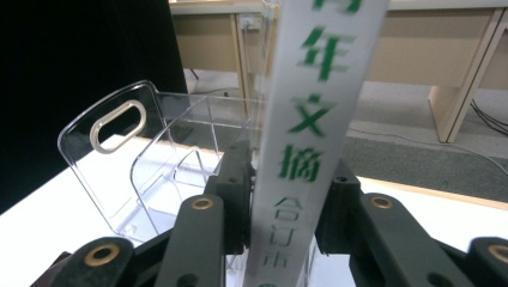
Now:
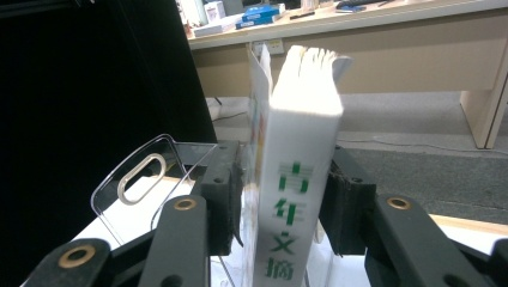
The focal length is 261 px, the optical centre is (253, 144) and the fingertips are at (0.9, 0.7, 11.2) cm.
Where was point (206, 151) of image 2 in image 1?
[189, 105]
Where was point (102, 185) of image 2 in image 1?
[73, 127]
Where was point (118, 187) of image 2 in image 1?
[90, 132]
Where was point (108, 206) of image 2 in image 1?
[81, 156]
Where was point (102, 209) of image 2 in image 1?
[74, 159]
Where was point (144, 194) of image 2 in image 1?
[121, 143]
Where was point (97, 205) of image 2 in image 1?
[67, 150]
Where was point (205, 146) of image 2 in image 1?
[187, 99]
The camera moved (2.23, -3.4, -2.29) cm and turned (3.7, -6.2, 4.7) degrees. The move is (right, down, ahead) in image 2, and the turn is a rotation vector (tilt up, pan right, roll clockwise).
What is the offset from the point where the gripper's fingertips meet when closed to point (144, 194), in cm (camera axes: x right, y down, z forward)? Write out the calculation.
In image 1: (121, 143)
Lens distortion: small
Corrected for the turn = (121, 143) rotated by (-3.7, 6.2, -4.7) degrees = (155, 169)
Parallax in y = 169 - 194 = -25 px
Pixels from centre = 169 - 144 = 25 px
Depth = (focal length * move down - pixels from centre * move ahead) / parallax = (261 * (-3.4) - 25 * (-2.29)) / (-25) = (-887.4 - (-57.25)) / (-25) = -830.15 / (-25) = 33.2 cm
Right of the camera = (x - centre x) * depth / focal length = (144 - 253) * 33.2 / 261 = -13.9 cm
Down from the camera = (y - centre y) * depth / focal length = (194 - 144) * 33.2 / 261 = 6.4 cm
From the fingertips = (right, down, depth) - fingertips = (-13.9, 6.4, 33.2) - (0.9, 0.7, 11.2) = (-14.8, 5.7, 22.0) cm
Would the fingertips close on that exact spot? no
